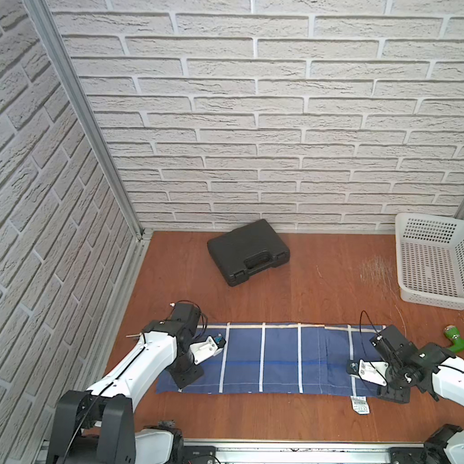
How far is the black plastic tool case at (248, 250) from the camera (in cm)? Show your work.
Endpoints: (216, 265), (280, 236)
Physical size ≈ 24.8 cm
Size in pixels = √((280 − 216)² + (265 − 236)²) = 70 px
Focal length ≈ 330 px
Distance from the camera = focal length × physical size / size in pixels = 330 × 24.8 / 70 = 116.9 cm
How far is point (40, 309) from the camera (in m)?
0.757
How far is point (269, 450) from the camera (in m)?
0.790
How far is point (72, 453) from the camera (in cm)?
41.7
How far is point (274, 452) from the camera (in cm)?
78.9
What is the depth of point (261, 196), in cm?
115.0
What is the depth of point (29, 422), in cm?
73.5
